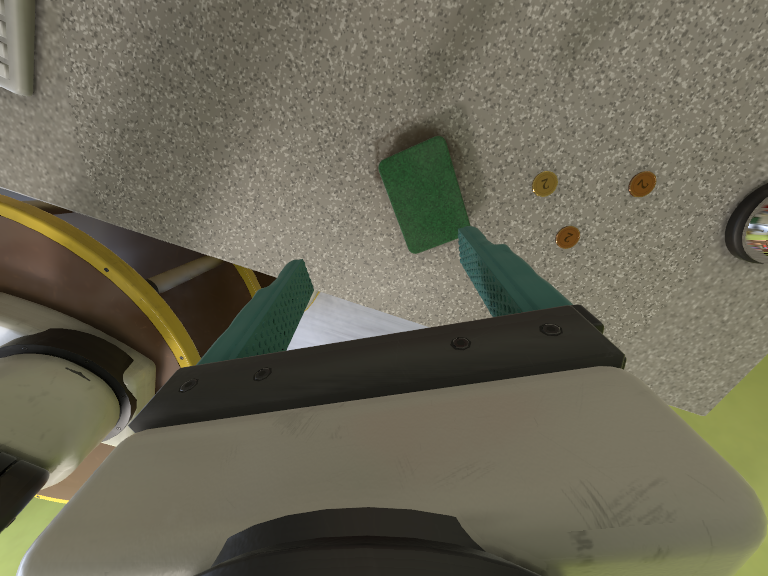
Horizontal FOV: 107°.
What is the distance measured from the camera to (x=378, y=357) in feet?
0.23

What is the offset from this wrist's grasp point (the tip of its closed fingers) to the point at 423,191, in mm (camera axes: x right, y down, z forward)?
(38, -73, 83)

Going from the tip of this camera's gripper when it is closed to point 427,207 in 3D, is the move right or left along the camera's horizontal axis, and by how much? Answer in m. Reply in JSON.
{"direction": "right", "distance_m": 0.043}

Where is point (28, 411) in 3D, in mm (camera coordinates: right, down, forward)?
(-377, 131, 302)

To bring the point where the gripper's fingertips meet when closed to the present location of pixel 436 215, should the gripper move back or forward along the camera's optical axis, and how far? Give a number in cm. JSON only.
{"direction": "forward", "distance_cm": 9.0}

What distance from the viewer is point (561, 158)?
28.1cm

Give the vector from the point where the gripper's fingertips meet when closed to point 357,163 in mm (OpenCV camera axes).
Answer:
(-26, -110, 107)

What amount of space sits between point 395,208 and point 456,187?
0.06m

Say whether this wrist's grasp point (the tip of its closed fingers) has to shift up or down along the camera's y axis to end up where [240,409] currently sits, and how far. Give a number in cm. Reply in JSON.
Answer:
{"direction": "down", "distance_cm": 4.5}

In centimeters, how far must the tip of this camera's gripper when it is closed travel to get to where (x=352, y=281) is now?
15.8

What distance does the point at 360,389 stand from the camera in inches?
2.44

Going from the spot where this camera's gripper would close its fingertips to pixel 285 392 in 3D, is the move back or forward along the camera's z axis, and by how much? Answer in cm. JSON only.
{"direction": "back", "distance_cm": 11.9}

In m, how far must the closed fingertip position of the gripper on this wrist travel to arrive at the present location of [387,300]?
0.16

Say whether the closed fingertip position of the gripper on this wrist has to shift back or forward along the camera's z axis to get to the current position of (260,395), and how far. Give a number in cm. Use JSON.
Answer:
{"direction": "back", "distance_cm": 11.8}

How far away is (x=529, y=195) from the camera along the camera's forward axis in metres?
0.29

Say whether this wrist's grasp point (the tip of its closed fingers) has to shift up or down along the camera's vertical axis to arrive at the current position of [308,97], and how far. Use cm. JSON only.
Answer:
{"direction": "up", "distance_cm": 16.5}

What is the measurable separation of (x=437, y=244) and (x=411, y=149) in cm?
9.1

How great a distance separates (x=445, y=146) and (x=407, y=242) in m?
0.09

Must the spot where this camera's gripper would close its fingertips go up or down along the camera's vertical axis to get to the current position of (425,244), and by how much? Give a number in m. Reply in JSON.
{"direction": "up", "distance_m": 0.026}

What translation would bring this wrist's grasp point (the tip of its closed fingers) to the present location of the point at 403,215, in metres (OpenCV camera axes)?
(0.020, -0.053, 0.092)
